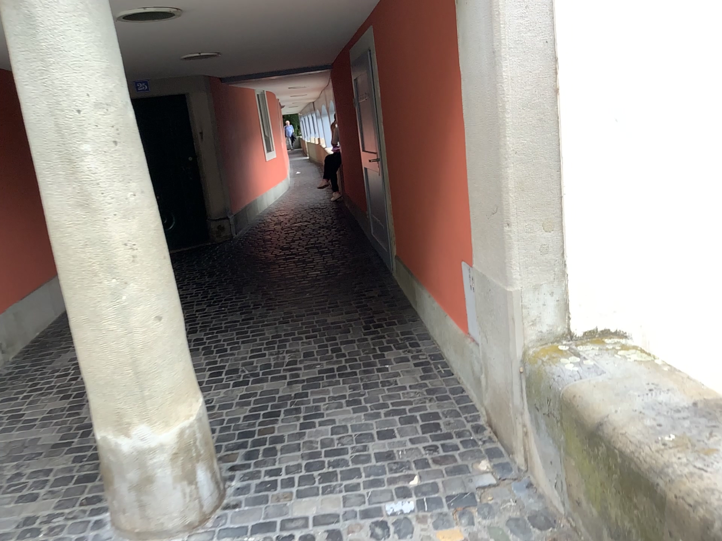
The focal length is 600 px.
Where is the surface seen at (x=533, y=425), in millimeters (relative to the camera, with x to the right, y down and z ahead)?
(672, 583, 2266)

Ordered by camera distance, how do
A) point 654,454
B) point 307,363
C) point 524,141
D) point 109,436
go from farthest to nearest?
point 307,363 > point 109,436 > point 524,141 > point 654,454

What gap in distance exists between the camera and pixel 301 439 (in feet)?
9.41

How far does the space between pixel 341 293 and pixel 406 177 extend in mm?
1217

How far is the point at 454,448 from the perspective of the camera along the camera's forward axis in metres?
2.65

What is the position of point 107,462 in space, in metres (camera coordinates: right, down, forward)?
(-1.01, 0.78, 2.46)

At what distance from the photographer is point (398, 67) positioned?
13.1 ft

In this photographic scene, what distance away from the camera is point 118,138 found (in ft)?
6.76

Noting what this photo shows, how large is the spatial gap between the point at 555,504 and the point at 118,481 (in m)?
1.70

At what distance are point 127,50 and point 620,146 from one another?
156 inches

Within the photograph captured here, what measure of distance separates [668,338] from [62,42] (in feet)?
8.10

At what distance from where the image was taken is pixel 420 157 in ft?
12.0

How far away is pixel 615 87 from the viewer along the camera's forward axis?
213 centimetres

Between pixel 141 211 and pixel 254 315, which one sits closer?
pixel 141 211

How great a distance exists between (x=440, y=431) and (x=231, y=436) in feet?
3.33

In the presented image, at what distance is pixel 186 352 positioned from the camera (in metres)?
2.35

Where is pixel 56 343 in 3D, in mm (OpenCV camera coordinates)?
(-2297, 562, 4633)

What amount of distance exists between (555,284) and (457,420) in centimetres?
90

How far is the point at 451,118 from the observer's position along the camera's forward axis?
280 centimetres

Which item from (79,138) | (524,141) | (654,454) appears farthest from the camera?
(524,141)

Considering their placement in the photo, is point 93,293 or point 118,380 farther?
point 118,380

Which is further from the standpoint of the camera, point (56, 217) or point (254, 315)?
point (254, 315)

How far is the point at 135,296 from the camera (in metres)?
2.19
